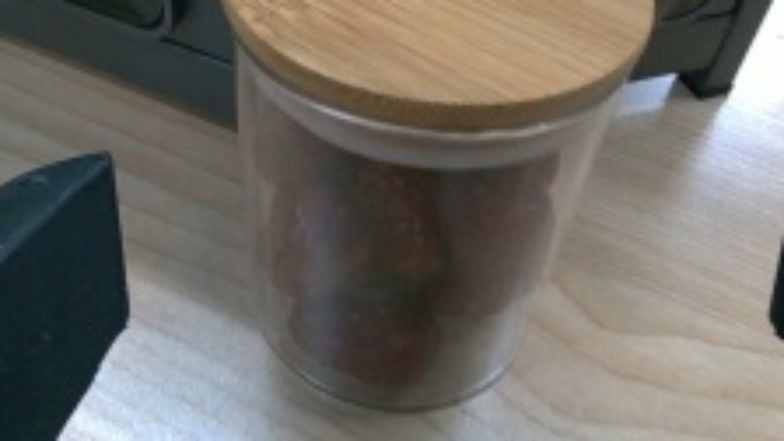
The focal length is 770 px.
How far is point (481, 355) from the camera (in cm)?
11.9
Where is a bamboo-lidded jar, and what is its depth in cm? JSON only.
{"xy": [439, 1], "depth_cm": 9.0}
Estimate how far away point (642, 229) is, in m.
0.158
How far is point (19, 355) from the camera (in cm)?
7.0
